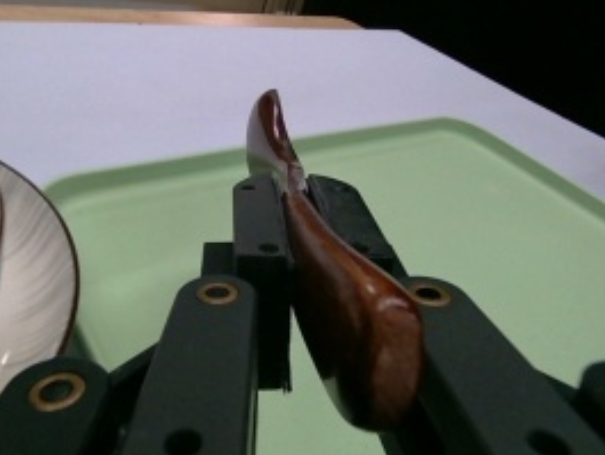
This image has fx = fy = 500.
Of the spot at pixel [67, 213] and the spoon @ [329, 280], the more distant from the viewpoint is the spot at pixel [67, 213].
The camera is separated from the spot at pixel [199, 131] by 31.9 cm.
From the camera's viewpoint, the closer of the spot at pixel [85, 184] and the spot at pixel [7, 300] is the spot at pixel [7, 300].
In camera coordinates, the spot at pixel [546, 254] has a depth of 32.6 cm.
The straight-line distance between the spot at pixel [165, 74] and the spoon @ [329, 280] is 34.0 cm.
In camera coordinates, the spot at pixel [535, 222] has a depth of 35.6 cm.
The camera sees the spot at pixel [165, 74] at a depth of 37.1 cm.
